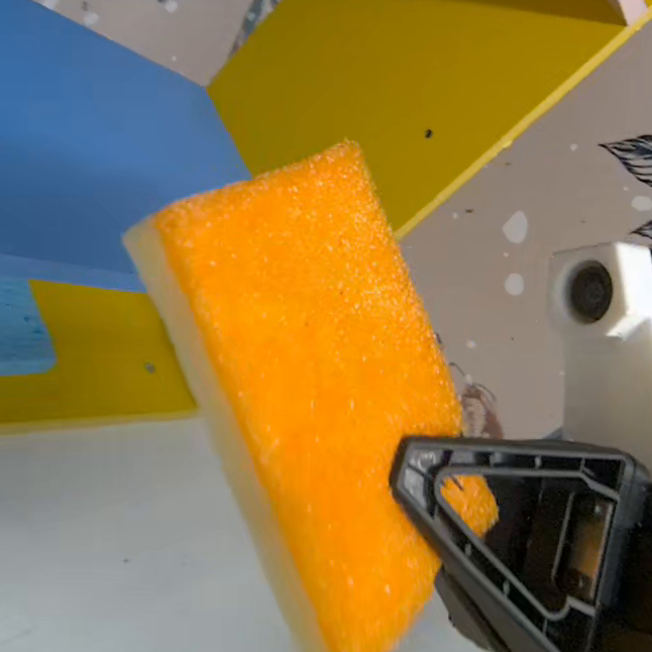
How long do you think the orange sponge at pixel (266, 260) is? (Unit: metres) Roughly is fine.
0.11 m
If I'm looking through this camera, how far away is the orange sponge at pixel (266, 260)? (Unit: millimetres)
166 mm
